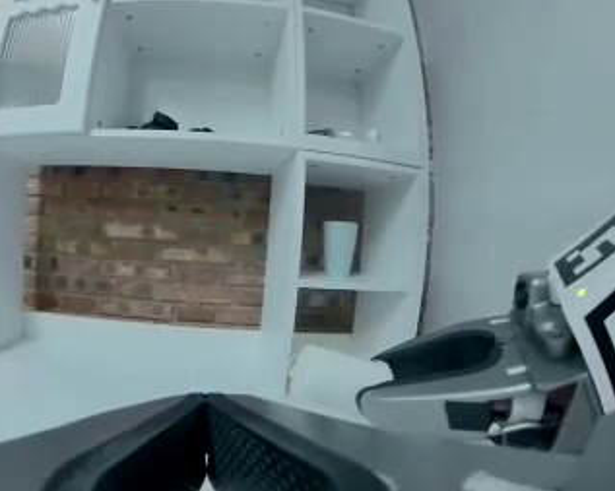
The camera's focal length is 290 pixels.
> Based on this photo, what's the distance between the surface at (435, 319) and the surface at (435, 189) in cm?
Between the surface at (435, 319) and the surface at (435, 189), the distance is 44.4 cm.
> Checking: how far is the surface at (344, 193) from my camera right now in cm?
The range from the camera to the surface at (344, 193) is 93.3 cm.
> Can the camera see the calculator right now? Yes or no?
No
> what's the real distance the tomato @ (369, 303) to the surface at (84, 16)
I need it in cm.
The camera can't see the tomato from here.
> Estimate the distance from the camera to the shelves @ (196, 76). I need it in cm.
The depth at the shelves @ (196, 76) is 70.4 cm.
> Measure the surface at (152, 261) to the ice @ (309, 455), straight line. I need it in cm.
I can't find the ice in this picture.
